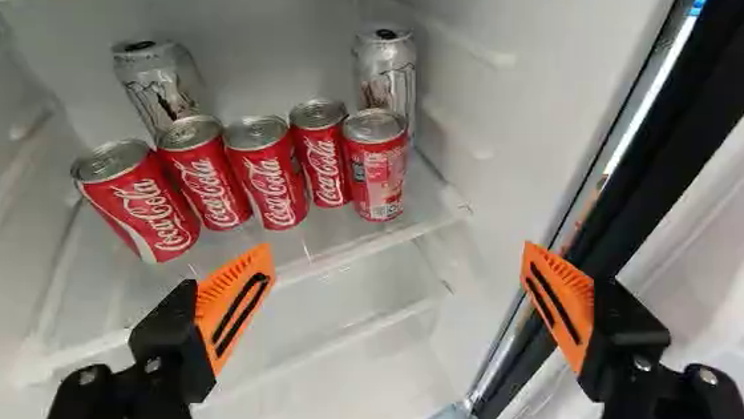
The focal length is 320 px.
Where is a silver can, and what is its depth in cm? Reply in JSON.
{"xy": [385, 49], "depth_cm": 28.8}
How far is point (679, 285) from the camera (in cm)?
15.5
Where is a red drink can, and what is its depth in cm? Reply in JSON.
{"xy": [190, 149], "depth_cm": 25.8}
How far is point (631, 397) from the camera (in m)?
0.09
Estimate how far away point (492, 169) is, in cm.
28.4
